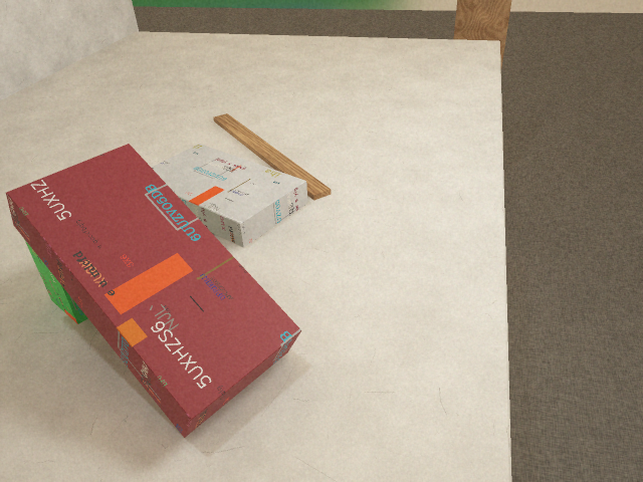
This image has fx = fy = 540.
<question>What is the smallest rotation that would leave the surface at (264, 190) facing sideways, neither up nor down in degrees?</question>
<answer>90 degrees.</answer>
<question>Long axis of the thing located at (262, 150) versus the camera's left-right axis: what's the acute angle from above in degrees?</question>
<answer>57 degrees.</answer>
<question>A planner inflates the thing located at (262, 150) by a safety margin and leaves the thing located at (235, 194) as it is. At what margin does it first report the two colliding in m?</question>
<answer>0.009 m.</answer>
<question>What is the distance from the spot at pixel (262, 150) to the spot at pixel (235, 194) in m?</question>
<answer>0.156 m.</answer>
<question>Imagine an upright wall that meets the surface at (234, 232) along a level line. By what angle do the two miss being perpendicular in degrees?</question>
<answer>90 degrees.</answer>
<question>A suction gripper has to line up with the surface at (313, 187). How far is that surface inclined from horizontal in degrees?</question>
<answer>1 degree.</answer>
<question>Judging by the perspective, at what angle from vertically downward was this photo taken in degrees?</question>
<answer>55 degrees.</answer>
